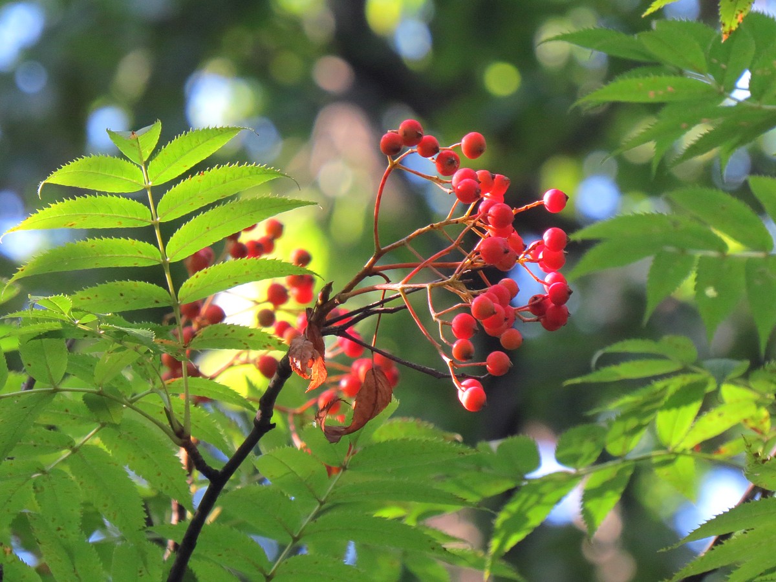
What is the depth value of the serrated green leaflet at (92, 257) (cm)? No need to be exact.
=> 38
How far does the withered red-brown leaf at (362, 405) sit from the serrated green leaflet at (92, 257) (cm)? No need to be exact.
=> 10
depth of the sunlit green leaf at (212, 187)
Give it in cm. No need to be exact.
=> 38
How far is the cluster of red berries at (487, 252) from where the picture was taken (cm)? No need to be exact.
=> 36
